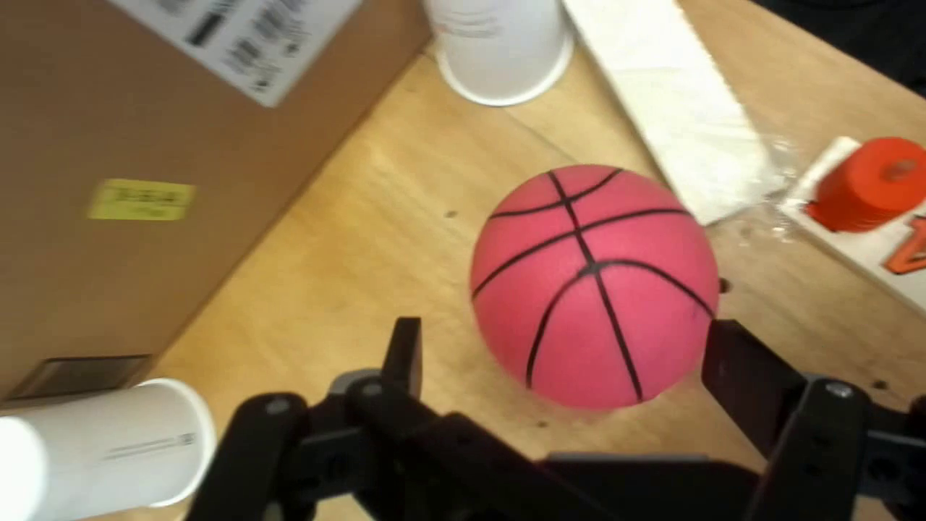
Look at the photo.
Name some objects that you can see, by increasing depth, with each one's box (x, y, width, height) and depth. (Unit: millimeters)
1. brown cardboard box: [0, 0, 429, 407], 221 mm
2. white board: [778, 137, 148, 177], 280 mm
3. clear plastic wrapper: [729, 135, 71, 112], 303 mm
4. white paper cup: [426, 0, 148, 106], 306 mm
5. white board: [564, 0, 220, 225], 308 mm
6. white paper cup: [0, 378, 216, 143], 329 mm

